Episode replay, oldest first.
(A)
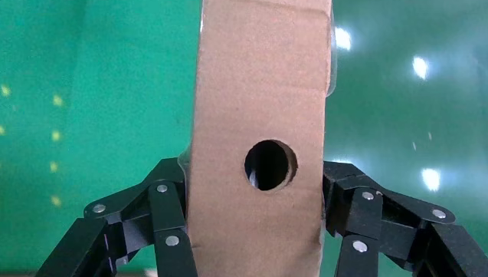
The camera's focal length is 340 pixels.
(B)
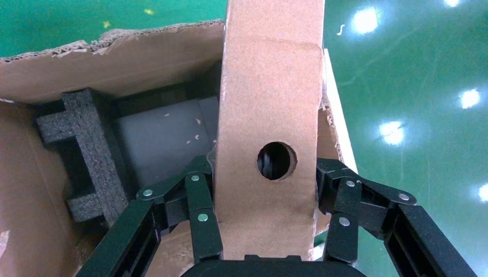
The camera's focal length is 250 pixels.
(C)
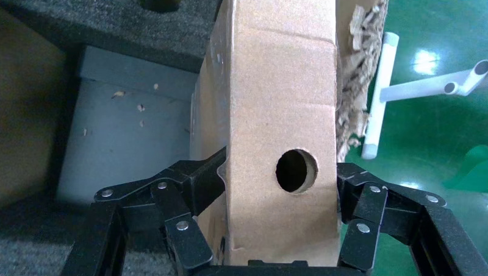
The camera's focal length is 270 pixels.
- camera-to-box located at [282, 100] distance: 11.9 centimeters.
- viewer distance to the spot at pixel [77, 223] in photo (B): 42.3 centimeters.
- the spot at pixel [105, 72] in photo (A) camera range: 55.6 centimeters.
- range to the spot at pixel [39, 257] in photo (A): 47.1 centimeters.
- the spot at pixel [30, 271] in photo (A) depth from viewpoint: 46.4 centimeters.
